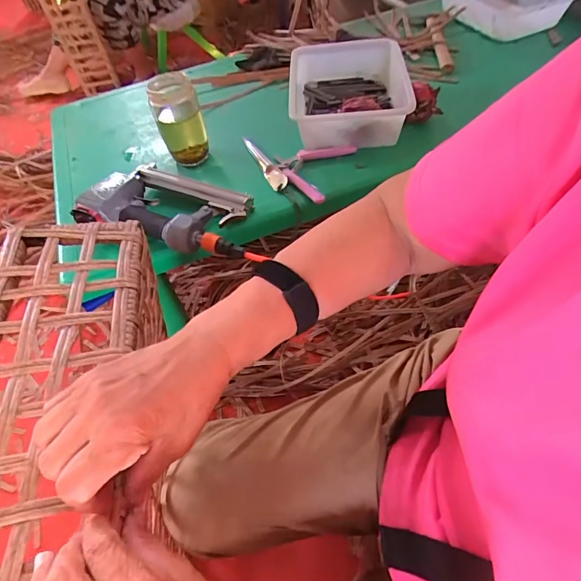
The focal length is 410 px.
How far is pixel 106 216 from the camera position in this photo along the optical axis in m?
0.613

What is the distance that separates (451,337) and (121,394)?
0.391 metres

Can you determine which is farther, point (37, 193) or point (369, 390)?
point (37, 193)

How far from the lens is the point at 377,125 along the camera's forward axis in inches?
27.90

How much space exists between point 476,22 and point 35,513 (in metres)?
1.253

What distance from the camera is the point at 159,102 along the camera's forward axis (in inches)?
25.76

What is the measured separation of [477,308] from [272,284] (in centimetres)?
15.0

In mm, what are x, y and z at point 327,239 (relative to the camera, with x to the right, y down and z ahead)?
(32, -44, 358)

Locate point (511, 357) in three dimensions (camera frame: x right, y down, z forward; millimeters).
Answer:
(136, 41, 255)

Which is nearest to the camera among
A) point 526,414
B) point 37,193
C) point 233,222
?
point 526,414

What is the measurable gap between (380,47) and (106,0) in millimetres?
1365

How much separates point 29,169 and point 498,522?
6.236 feet

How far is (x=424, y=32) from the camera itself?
103.8 centimetres

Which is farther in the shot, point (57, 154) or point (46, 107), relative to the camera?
point (46, 107)

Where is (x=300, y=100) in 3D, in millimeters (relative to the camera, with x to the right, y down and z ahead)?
(22, -428, 930)

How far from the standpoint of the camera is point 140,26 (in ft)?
6.542

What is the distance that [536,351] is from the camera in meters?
0.239

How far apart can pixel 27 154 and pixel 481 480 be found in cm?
205.5

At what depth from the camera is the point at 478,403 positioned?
0.908 ft

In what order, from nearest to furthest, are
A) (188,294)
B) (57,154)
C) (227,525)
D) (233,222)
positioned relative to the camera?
(227,525) → (233,222) → (57,154) → (188,294)

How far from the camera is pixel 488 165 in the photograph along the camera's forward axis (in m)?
0.274

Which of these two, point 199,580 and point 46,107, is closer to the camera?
point 199,580

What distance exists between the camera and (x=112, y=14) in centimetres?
175.7
